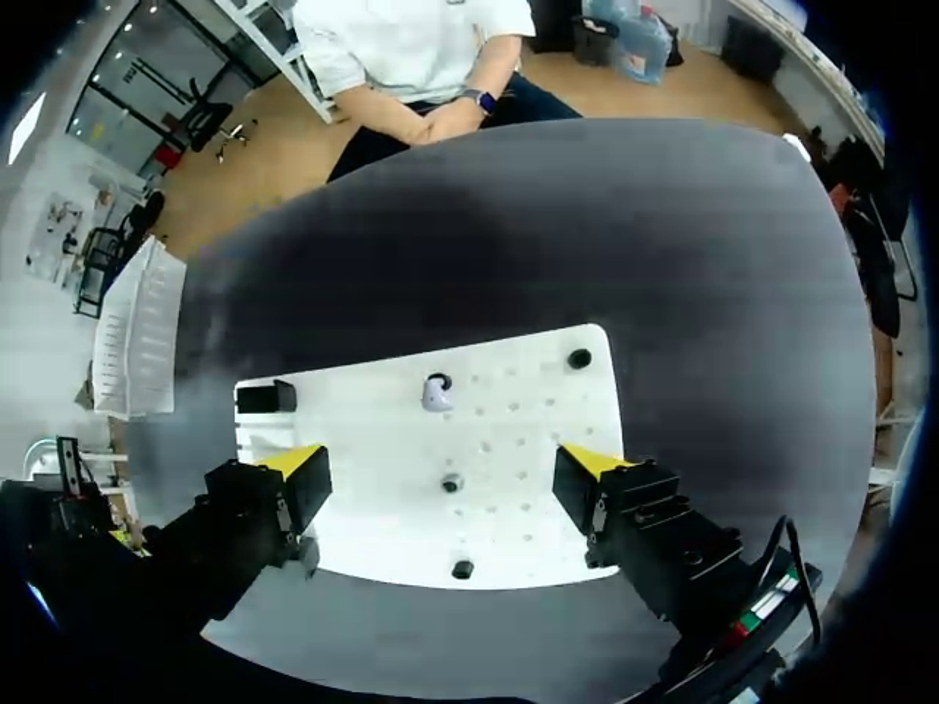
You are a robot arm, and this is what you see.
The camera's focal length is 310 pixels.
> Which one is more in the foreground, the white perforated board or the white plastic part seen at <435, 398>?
the white plastic part
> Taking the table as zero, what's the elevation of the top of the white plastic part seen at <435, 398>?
around 1.7 inches
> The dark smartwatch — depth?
around 16.7 inches
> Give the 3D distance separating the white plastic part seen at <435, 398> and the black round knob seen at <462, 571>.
around 4.3 inches
